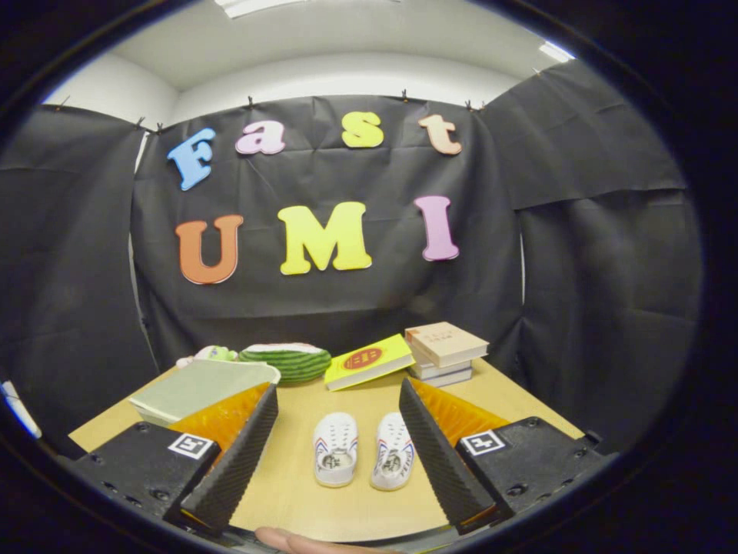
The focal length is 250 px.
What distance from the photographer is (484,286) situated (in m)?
1.025

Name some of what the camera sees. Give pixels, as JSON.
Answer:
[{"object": "wooden table", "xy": [297, 493]}, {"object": "storage box", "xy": [204, 388]}]

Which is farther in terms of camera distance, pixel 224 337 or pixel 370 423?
pixel 224 337

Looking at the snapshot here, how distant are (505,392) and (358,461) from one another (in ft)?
1.483

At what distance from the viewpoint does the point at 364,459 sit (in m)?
0.353

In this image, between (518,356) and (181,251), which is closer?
(181,251)

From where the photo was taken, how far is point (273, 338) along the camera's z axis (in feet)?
3.084

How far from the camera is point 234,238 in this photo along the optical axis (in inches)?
35.94

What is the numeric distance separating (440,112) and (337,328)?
4.289 ft

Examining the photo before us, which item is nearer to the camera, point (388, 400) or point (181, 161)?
point (388, 400)

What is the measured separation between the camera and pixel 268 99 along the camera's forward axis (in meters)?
0.877

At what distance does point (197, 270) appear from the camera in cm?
89.8

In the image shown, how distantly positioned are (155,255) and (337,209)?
35.55 inches

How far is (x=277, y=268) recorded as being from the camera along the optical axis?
36.99 inches

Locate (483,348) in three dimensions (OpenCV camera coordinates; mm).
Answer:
(336, 229, 632)

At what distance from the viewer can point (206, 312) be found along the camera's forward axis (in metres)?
0.904

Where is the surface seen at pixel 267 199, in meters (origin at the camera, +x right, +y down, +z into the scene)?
(-0.409, -0.372, 0.920)

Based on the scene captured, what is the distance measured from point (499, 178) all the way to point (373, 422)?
122.6 cm
